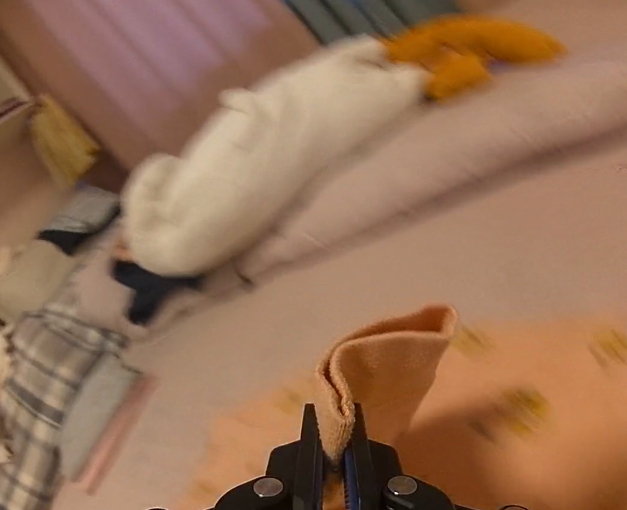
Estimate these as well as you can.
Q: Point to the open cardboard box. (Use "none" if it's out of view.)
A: none
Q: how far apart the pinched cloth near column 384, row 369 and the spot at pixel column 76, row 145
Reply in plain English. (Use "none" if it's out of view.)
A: The estimated distance from the spot at pixel column 76, row 145 to the pinched cloth near column 384, row 369 is 1514 millimetres.
